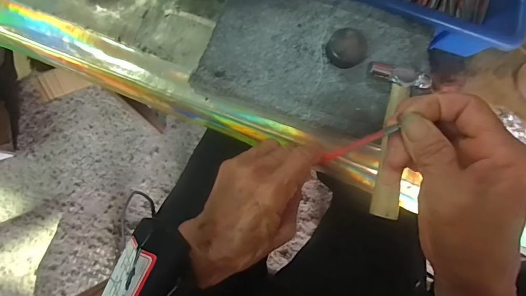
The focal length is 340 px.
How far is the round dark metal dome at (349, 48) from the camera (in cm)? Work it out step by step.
Opposite edges: (324, 48), (368, 48)
Actual size: about 4.6 cm
Size in the image = 368 - 324 = 44 px
Distance = focal length * actual size / size in the image = 340 * 4.6 / 44 = 35.5 cm
